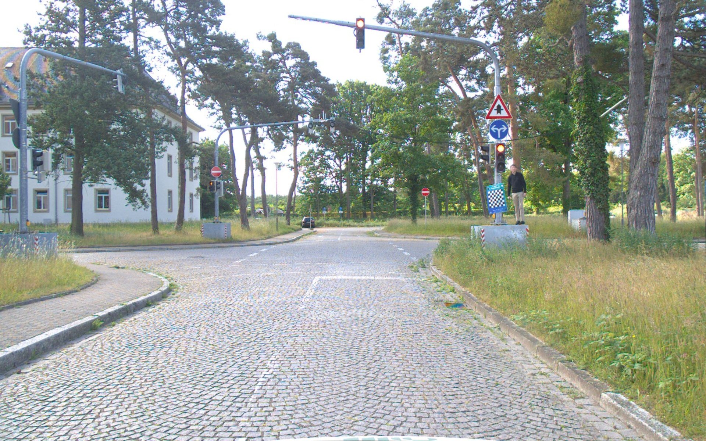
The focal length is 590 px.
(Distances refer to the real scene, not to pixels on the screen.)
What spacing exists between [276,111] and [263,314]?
32.0 m

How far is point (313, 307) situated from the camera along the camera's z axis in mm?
9805

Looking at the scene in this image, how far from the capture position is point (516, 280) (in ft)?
32.2

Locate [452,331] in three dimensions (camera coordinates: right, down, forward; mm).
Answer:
(1283, 1492, 8113)

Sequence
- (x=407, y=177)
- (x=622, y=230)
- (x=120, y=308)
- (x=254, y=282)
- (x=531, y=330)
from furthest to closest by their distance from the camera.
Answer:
(x=407, y=177)
(x=622, y=230)
(x=254, y=282)
(x=120, y=308)
(x=531, y=330)

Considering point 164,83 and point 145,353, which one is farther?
point 164,83

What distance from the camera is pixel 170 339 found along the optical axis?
7.50 meters

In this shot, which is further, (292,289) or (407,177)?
(407,177)

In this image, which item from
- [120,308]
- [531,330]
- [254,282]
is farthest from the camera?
[254,282]

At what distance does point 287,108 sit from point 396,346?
1348 inches

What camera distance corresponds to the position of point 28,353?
6.97m

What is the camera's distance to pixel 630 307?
6413mm

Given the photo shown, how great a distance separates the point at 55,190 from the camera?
57.7 m

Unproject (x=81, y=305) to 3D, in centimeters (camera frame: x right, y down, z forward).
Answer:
(-470, 143, 1006)

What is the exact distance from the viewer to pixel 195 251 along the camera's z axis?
26.8m

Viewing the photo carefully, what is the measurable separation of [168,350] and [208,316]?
2.22m

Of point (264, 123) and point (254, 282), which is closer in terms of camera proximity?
point (254, 282)

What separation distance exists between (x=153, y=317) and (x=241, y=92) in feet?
105

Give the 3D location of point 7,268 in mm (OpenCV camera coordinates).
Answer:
(-7491, 1040, 12662)

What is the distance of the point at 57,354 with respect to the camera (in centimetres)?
738

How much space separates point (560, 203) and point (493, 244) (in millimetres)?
36335

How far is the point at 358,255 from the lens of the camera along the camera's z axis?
2234 centimetres

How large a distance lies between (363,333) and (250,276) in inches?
324
